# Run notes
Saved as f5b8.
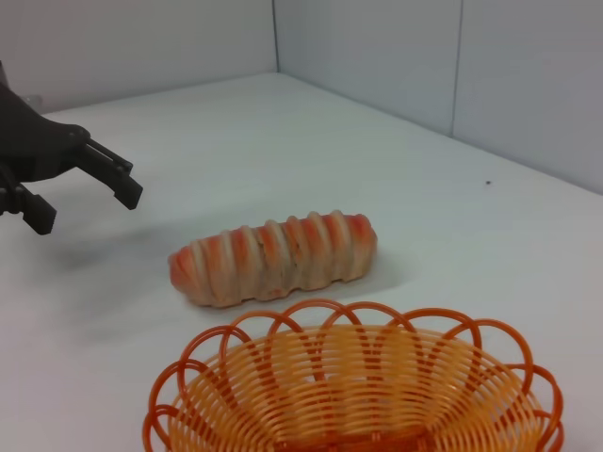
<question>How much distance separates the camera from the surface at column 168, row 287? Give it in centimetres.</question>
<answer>Approximately 41.3cm</answer>
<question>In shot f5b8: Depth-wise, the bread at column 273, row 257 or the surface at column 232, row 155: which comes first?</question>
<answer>The bread at column 273, row 257</answer>
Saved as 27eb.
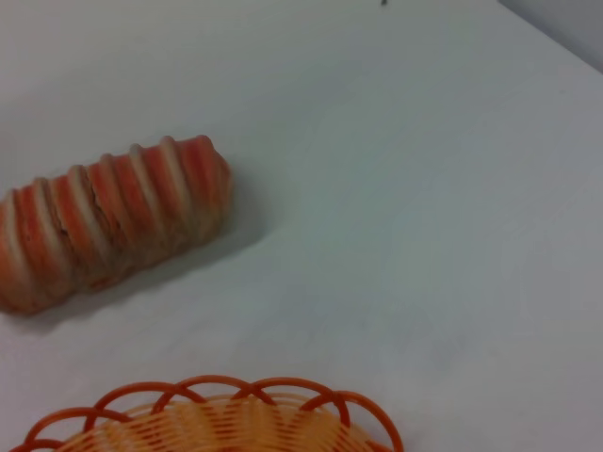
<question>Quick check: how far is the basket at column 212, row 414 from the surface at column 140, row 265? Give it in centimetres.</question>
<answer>Approximately 9.1cm</answer>
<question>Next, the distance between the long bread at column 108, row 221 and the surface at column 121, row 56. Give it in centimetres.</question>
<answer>Approximately 14.9cm</answer>
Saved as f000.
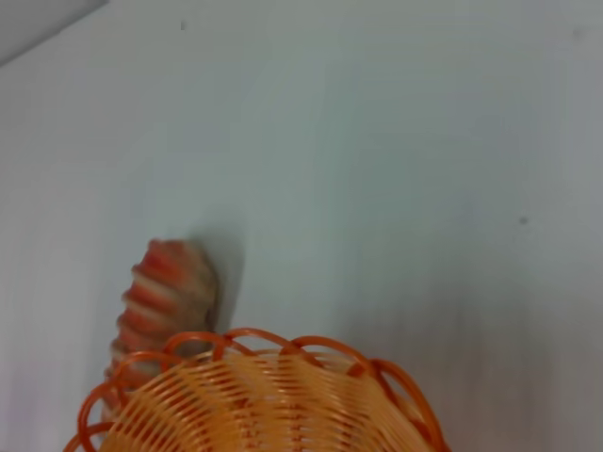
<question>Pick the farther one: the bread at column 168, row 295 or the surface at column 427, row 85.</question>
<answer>The bread at column 168, row 295</answer>
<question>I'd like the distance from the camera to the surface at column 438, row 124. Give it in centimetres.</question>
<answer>Approximately 27.3cm</answer>
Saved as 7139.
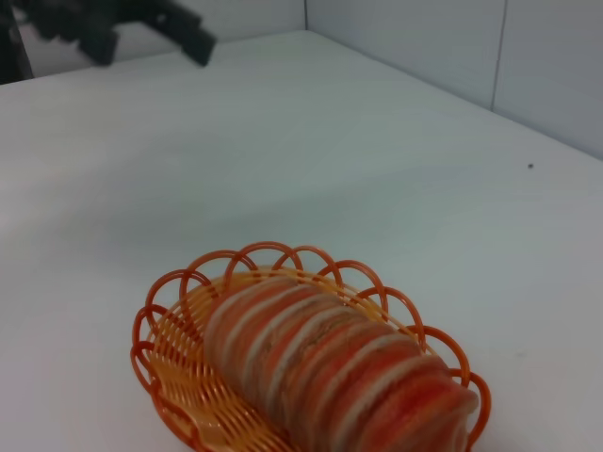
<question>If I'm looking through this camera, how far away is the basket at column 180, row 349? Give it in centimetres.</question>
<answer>Approximately 30.1cm</answer>
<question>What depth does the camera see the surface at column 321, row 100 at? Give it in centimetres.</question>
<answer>Approximately 65.3cm</answer>
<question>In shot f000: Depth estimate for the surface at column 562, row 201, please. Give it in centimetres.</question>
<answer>Approximately 23.0cm</answer>
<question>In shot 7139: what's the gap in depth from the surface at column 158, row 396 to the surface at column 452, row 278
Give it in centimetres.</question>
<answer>Approximately 12.4cm</answer>
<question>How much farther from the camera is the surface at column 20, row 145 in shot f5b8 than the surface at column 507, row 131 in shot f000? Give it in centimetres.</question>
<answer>11.7cm</answer>
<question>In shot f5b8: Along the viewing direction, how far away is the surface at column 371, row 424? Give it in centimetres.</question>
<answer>Approximately 28.0cm</answer>
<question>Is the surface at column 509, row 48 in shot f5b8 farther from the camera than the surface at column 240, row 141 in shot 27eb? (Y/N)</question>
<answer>Y</answer>
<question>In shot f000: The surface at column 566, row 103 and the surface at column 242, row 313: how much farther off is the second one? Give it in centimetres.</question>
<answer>Approximately 10.2cm</answer>
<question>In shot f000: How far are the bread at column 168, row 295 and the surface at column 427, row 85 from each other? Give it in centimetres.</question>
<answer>Approximately 18.2cm</answer>
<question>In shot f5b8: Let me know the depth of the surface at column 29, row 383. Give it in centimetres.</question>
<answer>Approximately 33.3cm</answer>
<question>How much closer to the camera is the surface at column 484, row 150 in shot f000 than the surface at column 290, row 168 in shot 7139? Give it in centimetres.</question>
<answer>26.0cm</answer>
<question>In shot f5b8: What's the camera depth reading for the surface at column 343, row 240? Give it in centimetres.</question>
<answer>Approximately 38.5cm</answer>
